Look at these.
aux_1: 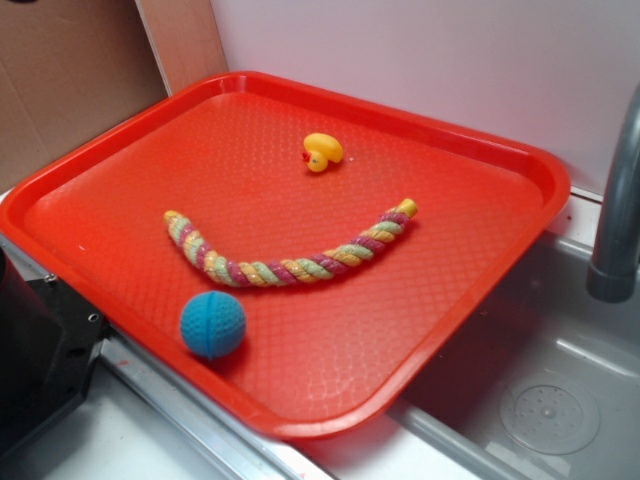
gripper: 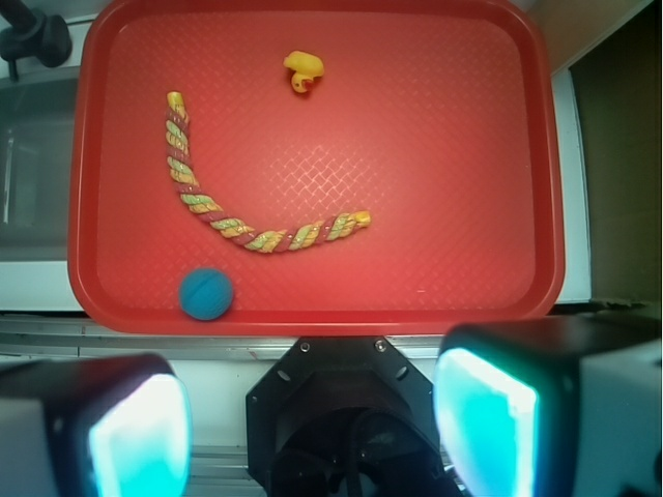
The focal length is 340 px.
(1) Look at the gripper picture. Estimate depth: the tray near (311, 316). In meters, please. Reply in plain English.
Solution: Estimated at 0.274 m.
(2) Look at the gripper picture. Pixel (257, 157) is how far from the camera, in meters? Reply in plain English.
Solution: Roughly 0.282 m from the viewpoint.
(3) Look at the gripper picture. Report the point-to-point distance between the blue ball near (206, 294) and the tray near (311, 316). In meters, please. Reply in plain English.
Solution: 0.083 m or so.
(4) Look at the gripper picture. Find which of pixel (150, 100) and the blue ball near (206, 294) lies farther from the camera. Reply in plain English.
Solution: That would be pixel (150, 100).
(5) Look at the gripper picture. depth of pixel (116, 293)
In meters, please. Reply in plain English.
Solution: It's roughly 0.277 m from the lens.
